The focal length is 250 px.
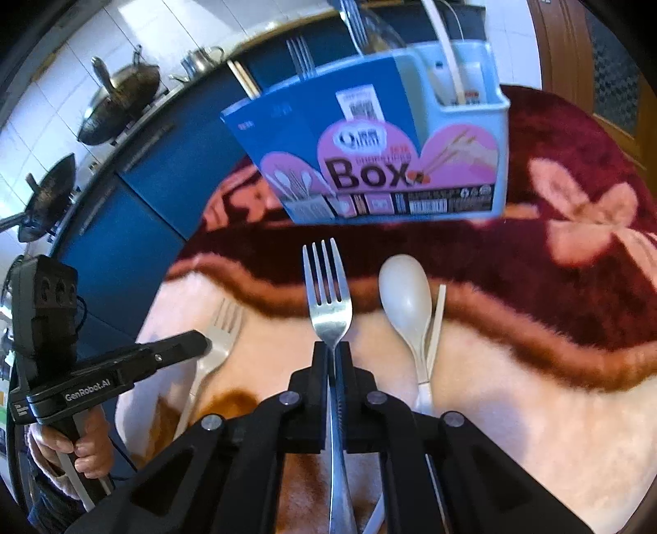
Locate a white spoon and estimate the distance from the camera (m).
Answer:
[405, 296], 0.132 m

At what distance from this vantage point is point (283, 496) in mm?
106

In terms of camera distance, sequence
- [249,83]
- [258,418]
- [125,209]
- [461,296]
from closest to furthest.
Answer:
[258,418] → [461,296] → [249,83] → [125,209]

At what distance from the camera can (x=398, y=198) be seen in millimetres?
158

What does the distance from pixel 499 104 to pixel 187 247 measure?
35.8 centimetres

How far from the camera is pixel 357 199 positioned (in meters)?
0.170

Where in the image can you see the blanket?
(554, 410)

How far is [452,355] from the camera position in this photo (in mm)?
115

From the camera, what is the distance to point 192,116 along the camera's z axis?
0.408 m

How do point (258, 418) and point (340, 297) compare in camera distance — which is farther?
point (340, 297)

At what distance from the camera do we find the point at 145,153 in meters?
0.391

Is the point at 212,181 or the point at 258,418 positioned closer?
the point at 258,418

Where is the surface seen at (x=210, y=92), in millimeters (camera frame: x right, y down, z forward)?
(-265, -431, 393)

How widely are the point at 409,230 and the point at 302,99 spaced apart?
0.110m

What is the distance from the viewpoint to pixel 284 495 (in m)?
0.106

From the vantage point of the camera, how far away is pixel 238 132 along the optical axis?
14.5cm

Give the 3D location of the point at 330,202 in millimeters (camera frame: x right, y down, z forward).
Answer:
(1, -62, 182)

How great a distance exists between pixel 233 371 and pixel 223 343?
0.027m

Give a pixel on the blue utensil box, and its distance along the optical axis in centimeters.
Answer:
(369, 143), 12.6 centimeters

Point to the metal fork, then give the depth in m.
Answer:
(331, 319), 0.141 m

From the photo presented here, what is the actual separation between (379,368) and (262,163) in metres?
0.160
